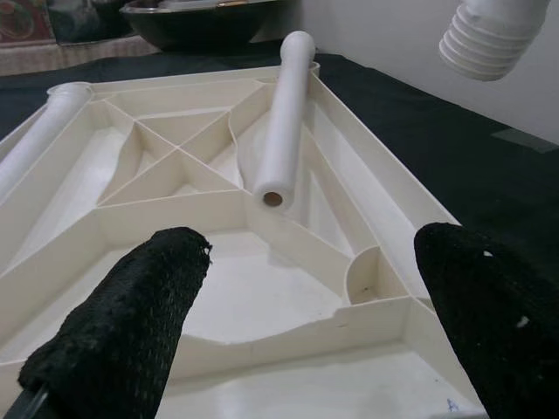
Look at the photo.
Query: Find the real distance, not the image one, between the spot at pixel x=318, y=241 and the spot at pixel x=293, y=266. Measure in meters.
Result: ~0.028 m
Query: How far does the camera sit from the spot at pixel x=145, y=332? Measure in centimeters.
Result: I'd say 6.5 cm.
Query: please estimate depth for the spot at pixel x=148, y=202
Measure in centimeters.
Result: The depth is 20.5 cm.
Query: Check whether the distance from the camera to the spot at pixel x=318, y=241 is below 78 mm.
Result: No
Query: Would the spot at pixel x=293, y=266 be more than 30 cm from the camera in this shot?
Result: No
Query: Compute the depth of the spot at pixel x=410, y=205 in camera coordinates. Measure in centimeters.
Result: Somewhere near 21.9 cm.
